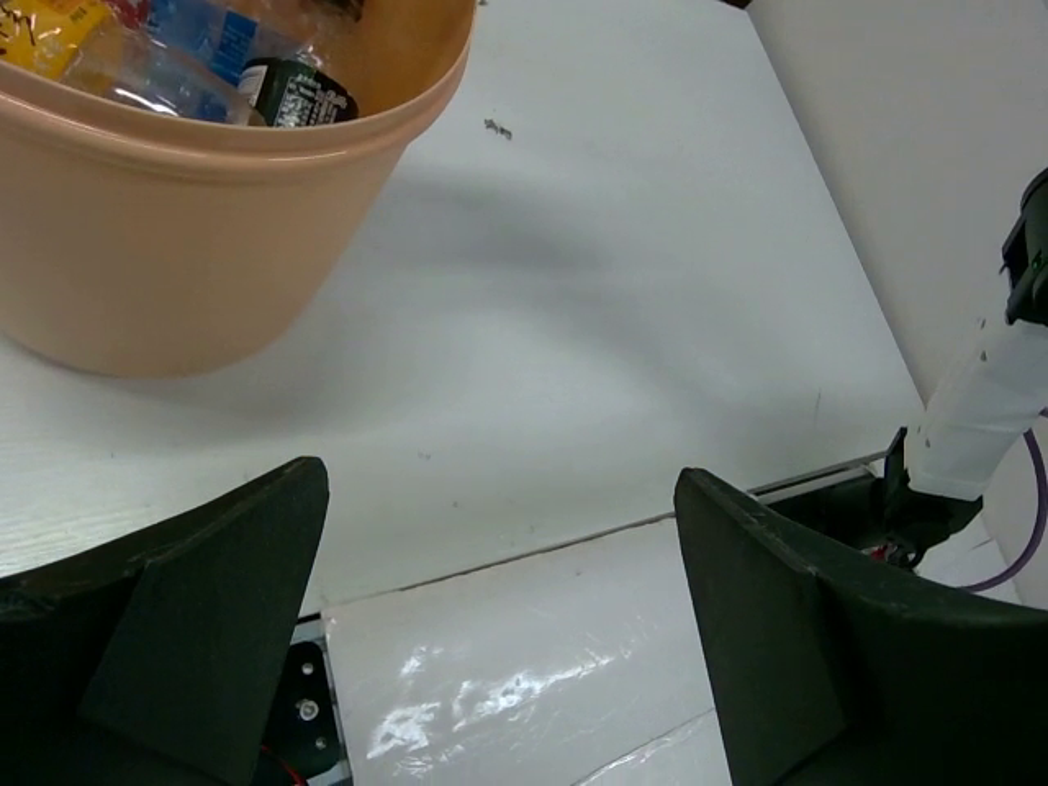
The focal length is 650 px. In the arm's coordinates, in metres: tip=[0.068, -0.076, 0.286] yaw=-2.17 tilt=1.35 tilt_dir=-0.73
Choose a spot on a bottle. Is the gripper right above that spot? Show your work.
Bottle: pixel (71, 41)
Going straight down, the gripper lands at: (273, 600)
Offset right in the picture ≈ -0.122 m
Offset up in the picture ≈ 0.138 m
Picture right, in the arm's axes = (cos(yaw), sin(yaw)) = (cos(-2.17), sin(-2.17)) = (-0.564, -0.826)
Picture up, in the arm's axes = (-sin(yaw), cos(yaw)) = (0.826, -0.564)
Move = offset right * picture right + offset up * picture up = -0.122 * (-0.564, -0.826) + 0.138 * (0.826, -0.564) = (0.183, 0.023) m
New position = tip + move = (0.068, -0.076) + (0.183, 0.023) = (0.251, -0.053) m
Distance to move = sqrt(0.183^2 + 0.023^2) = 0.184 m
Lined up (within 0.02 m)? 0.184 >= 0.02, so no
